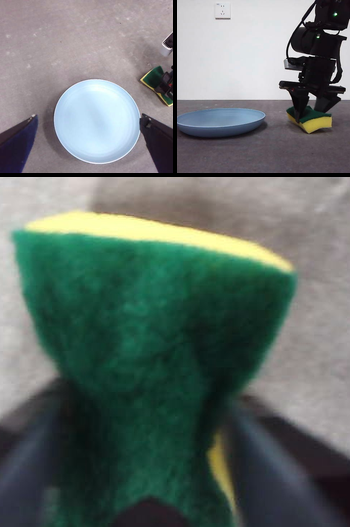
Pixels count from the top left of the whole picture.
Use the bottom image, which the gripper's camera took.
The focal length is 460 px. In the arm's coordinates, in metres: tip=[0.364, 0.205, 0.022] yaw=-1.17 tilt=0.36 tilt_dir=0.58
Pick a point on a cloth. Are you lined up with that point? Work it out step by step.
Cloth: pixel (155, 326)
Spot straight below the gripper: (141, 381)
Error right in the image ≈ 0.004 m
Error up in the image ≈ 0.018 m
Image right, in the arm's axes = (cos(yaw), sin(yaw)) = (cos(-1.17), sin(-1.17)) = (0.390, -0.921)
Image up, in the arm's axes = (-sin(yaw), cos(yaw)) = (0.921, 0.390)
Move = error right * image right + error up * image up = 0.004 * (0.390, -0.921) + 0.018 * (0.921, 0.390) = (0.018, 0.003) m
Target = tip + move = (0.364, 0.205) + (0.018, 0.003) = (0.382, 0.208) m
Distance to move = sqrt(0.018^2 + 0.003^2) = 0.018 m
Lined up (within 0.02 m)? 0.018 < 0.02, so yes
